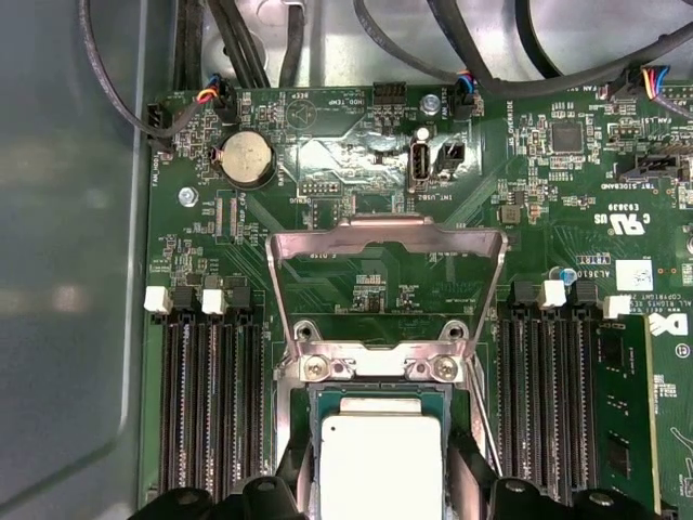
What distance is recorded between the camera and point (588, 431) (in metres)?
0.150

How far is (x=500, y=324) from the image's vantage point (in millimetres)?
157

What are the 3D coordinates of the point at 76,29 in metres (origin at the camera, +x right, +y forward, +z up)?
(-0.083, 0.131, 0.073)

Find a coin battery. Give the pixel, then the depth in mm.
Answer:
(246, 160), 162 mm

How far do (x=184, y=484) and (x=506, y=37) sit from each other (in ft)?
0.722

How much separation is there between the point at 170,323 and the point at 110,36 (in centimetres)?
10.2

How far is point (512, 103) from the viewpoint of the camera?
0.165m

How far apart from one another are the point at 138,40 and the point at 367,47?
0.092 m

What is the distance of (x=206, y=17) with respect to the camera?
0.624 feet

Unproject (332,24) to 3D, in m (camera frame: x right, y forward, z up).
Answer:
(-0.005, 0.186, 0.106)

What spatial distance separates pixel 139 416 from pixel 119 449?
0.042 feet

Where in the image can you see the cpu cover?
(388, 230)

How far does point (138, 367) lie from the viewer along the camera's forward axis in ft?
0.526

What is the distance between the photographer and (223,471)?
15.7 centimetres

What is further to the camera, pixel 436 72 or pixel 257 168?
pixel 257 168

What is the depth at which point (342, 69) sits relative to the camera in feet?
0.605

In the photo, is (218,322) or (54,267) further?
(218,322)

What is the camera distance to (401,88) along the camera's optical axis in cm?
16.4
